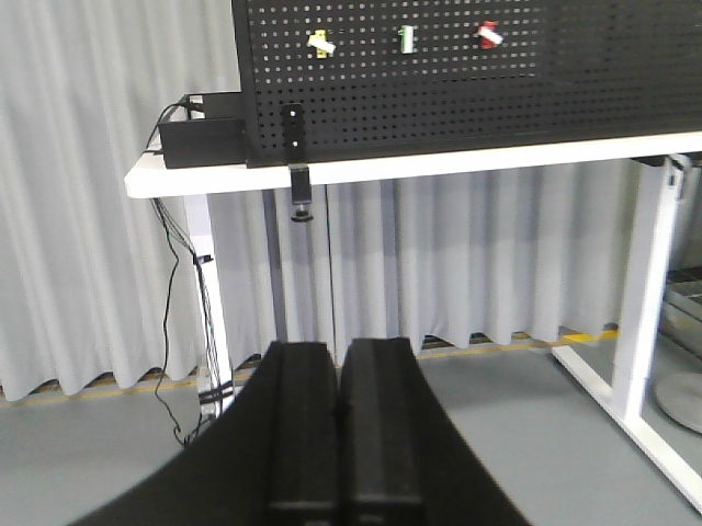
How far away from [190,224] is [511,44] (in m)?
0.65

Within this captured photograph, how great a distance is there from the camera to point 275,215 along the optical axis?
1.55 meters

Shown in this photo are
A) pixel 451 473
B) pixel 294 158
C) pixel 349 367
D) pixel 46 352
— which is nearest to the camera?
pixel 451 473

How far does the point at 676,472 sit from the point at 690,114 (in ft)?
2.84

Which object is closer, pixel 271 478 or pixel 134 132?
pixel 271 478

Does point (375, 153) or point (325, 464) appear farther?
point (375, 153)

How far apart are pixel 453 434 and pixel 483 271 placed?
1.74 meters

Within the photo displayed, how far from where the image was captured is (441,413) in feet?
0.29

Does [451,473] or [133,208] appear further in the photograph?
[133,208]

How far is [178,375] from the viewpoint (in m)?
1.69

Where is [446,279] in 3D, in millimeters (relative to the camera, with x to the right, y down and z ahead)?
(354, 132, 1727)

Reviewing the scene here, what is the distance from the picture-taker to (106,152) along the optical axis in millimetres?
1482

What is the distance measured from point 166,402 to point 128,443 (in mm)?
171

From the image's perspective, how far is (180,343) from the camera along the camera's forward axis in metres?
1.68

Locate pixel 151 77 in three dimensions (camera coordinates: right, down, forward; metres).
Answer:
(-0.488, -0.429, 1.437)

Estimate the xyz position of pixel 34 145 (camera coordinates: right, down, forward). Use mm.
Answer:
(-795, -248, 1435)

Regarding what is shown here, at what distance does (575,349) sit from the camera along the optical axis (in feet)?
5.95

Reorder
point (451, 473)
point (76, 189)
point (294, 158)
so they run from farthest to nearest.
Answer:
1. point (76, 189)
2. point (294, 158)
3. point (451, 473)

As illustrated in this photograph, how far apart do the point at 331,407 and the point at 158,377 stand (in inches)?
69.47

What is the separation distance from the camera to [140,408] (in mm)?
1600

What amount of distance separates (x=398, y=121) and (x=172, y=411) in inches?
45.73

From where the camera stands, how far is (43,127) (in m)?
1.43

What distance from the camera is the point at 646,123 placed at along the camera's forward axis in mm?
906
